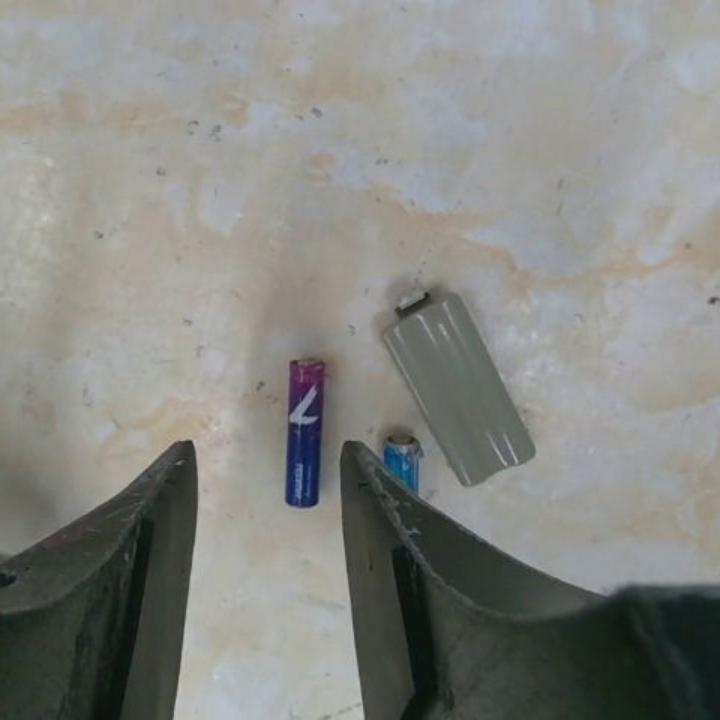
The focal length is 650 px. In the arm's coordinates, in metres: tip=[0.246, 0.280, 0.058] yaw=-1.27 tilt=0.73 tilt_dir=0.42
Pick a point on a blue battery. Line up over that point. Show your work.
Blue battery: pixel (306, 390)
Going straight down, the gripper lands at: (285, 416)
Offset right in the picture: about 0.006 m
Offset up in the picture: about 0.008 m
Picture right, in the arm's axes = (cos(yaw), sin(yaw)) = (cos(-1.27), sin(-1.27)) = (0.296, -0.955)
Picture up, in the arm's axes = (-sin(yaw), cos(yaw)) = (0.955, 0.296)
Move = offset right * picture right + offset up * picture up = 0.006 * (0.296, -0.955) + 0.008 * (0.955, 0.296) = (0.009, -0.003) m
Target = tip + move = (0.246, 0.280) + (0.009, -0.003) = (0.255, 0.277) m
Length of the move = sqrt(0.009^2 + (-0.003)^2) = 0.009 m
Lined up already (within 0.02 m)? 0.009 < 0.02, so yes
